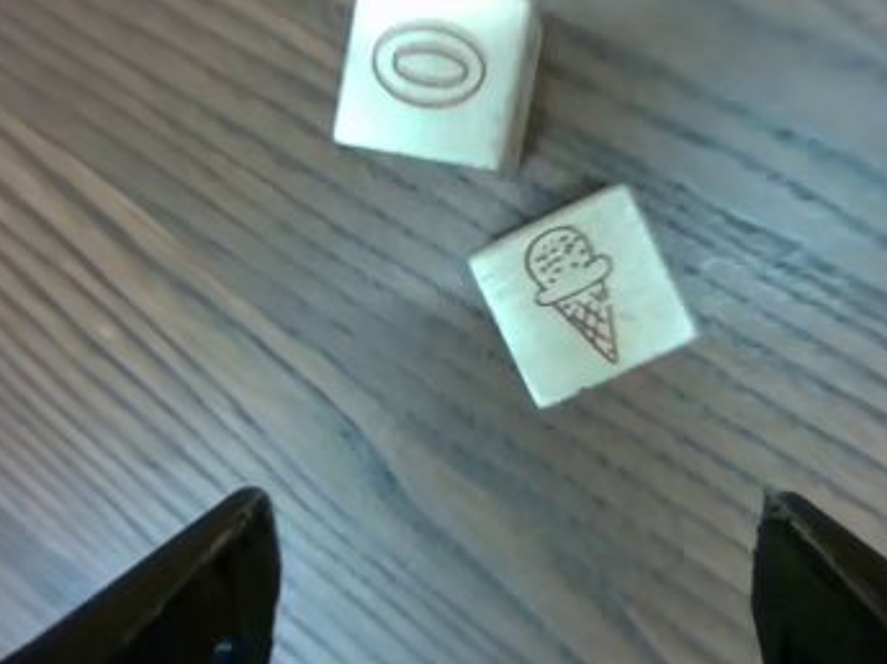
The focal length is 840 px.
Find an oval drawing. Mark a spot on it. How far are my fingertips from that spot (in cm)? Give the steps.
Where the fingertips would meet: pixel (510, 537), depth ≈ 9.5 cm
Oval drawing: pixel (425, 63), depth ≈ 14.1 cm
Forward = object depth - fingertip depth = 14.1 - 9.5 = 4.6 cm
Right of the fingertips ≈ -1.5 cm
Down from the fingertips ≈ -6.3 cm
Straight-line distance = sqrt(forward^2 + right^2 + down^2) = sqrt(4.6^2 + (-1.5)^2 + (-6.3)^2) = 7.9 cm
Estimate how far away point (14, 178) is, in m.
0.181
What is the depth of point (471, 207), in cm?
17.2
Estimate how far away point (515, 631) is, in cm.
17.5
